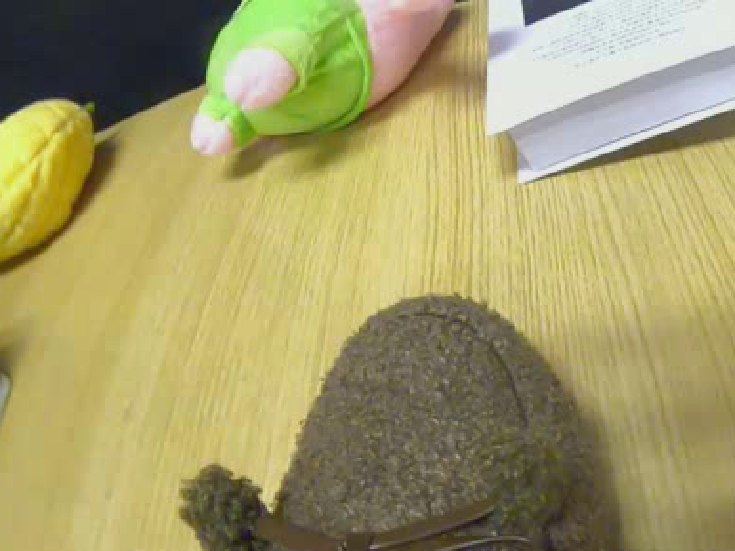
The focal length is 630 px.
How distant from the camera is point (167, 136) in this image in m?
0.571

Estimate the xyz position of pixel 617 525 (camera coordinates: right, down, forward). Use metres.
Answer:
(0.076, 0.093, 0.174)

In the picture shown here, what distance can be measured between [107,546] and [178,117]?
0.463 meters

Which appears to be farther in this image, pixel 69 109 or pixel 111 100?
pixel 111 100

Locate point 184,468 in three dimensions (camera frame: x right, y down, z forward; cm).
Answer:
(-9.3, 10.0, 27.9)

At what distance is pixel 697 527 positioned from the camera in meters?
0.161

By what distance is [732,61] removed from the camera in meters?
0.234

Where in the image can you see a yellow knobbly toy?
[16, 180]

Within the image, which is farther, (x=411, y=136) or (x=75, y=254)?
(x=75, y=254)

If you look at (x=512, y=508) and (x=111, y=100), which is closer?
(x=512, y=508)

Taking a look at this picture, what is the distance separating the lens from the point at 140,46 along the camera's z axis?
713 mm

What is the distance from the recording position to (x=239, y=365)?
0.307 m

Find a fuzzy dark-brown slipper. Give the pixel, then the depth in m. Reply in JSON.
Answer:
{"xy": [430, 481], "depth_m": 0.141}

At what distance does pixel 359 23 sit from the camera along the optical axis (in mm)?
358

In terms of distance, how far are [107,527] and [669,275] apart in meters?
0.303

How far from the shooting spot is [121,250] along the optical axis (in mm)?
450

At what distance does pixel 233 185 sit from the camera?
0.434 metres

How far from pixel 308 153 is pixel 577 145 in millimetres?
196

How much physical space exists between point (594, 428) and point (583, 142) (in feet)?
0.531
